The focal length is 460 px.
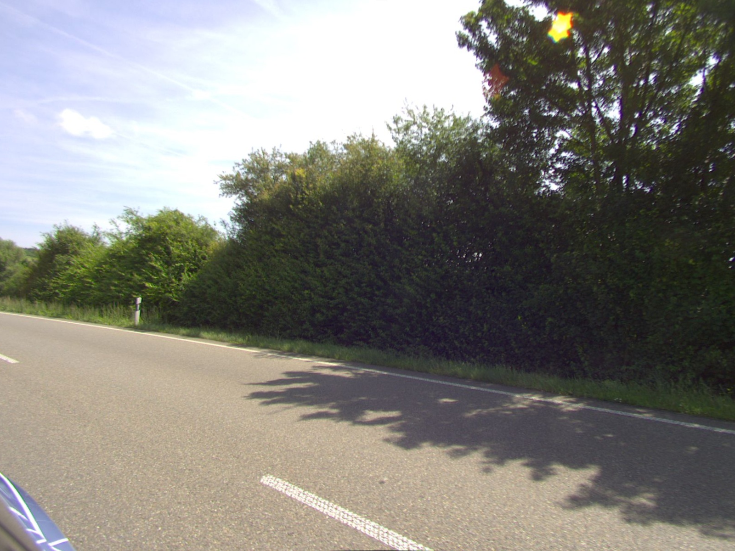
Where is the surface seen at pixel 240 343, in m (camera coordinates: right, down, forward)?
(-3.10, 1.62, 11.33)

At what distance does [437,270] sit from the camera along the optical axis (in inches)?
390

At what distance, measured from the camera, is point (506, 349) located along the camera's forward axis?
9.01 metres

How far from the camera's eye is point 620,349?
746 centimetres

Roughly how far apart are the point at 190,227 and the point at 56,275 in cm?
1328

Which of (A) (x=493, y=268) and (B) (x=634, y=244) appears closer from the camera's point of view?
(B) (x=634, y=244)

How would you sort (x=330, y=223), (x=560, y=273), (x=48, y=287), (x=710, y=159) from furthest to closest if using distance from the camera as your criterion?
1. (x=48, y=287)
2. (x=330, y=223)
3. (x=560, y=273)
4. (x=710, y=159)

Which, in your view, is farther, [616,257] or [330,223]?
[330,223]

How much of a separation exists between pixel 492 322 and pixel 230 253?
10.5 m

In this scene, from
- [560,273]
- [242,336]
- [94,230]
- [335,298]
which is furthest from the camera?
[94,230]

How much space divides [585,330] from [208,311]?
11.6 metres

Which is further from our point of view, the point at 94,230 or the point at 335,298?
the point at 94,230

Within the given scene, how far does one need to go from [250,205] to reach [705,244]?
42.3 feet

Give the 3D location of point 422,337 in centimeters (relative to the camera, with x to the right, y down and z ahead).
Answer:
(123, 133, 1009)

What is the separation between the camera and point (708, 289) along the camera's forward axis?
6847 millimetres

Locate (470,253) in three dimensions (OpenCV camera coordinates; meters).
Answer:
(2.33, -0.48, 10.29)

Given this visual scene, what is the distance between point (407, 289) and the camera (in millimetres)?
9938

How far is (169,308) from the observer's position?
1833cm

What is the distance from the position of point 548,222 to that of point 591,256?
1194 millimetres

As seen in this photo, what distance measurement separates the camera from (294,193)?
47.5 feet

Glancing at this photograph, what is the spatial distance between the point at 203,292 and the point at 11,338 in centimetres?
552

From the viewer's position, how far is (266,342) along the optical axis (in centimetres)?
1142

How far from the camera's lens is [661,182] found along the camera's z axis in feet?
23.8
